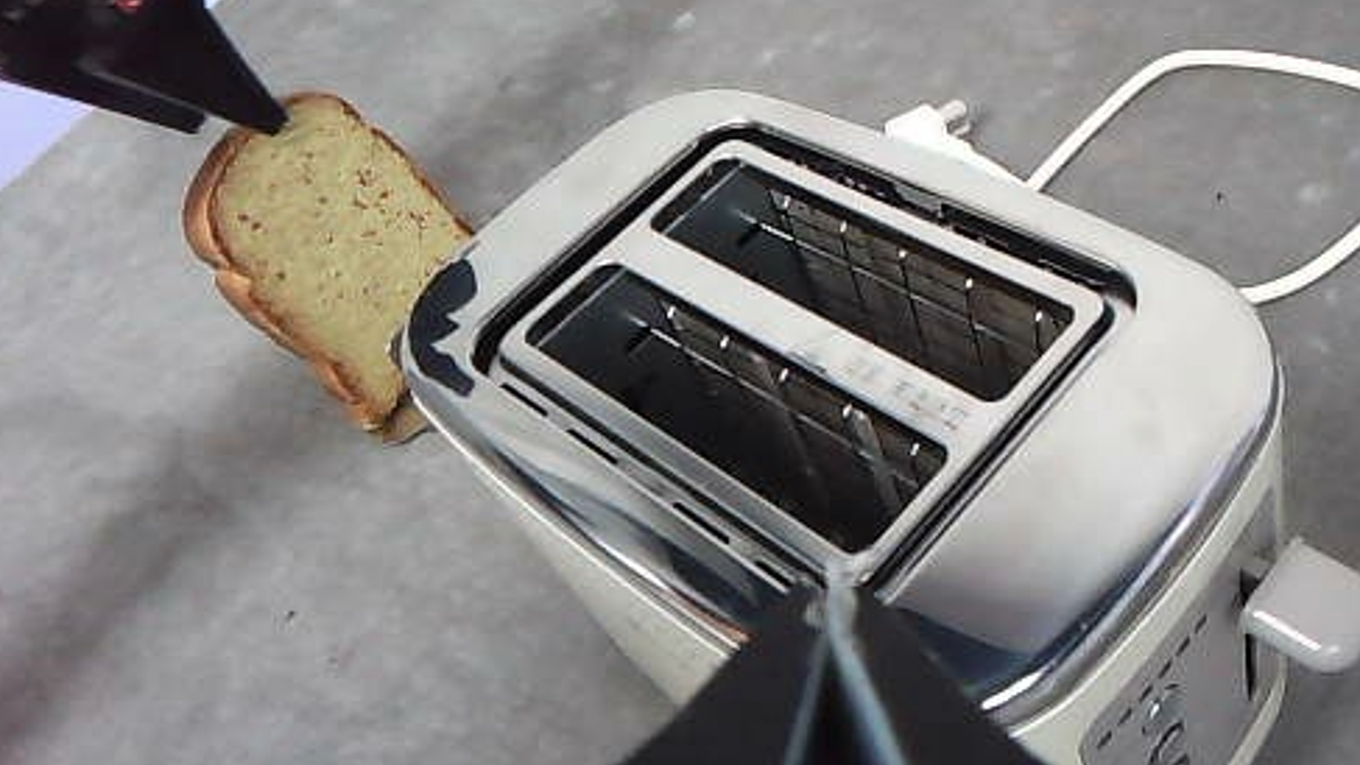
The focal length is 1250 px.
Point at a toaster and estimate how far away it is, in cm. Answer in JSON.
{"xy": [858, 397], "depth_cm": 32.2}
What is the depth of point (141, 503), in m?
0.64
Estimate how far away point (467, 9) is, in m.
0.88
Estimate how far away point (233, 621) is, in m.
0.58
